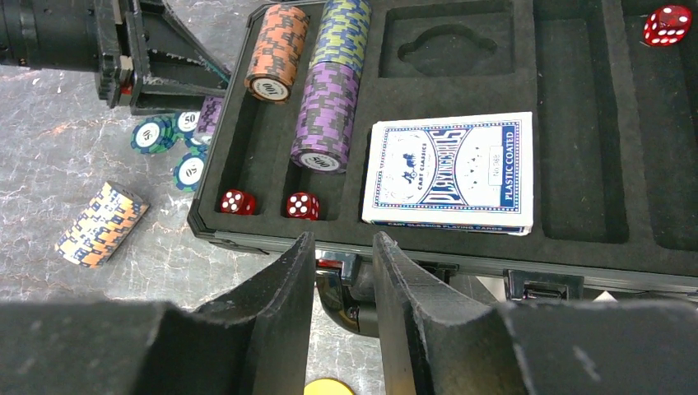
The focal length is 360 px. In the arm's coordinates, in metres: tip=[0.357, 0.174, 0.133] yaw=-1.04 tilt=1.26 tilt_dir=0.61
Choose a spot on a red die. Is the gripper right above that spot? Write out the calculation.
Red die: at (301, 203)
Going straight down, the gripper lands at: (368, 264)
Error right in the image ≈ -0.045 m
Error up in the image ≈ 0.042 m
Image right, in the arm's axes = (cos(yaw), sin(yaw)) = (cos(-1.04), sin(-1.04)) = (0.506, -0.862)
Image up, in the arm's axes = (-sin(yaw), cos(yaw)) = (0.862, 0.506)
Move = error right × image right + error up × image up = -0.045 × (0.506, -0.862) + 0.042 × (0.862, 0.506) = (0.013, 0.060) m
Target = tip + move = (0.357, 0.174) + (0.013, 0.060) = (0.370, 0.234) m
Distance to move = √(0.013² + 0.060²) = 0.061 m
Lined up (within 0.02 m)? 0.061 ≥ 0.02, so no
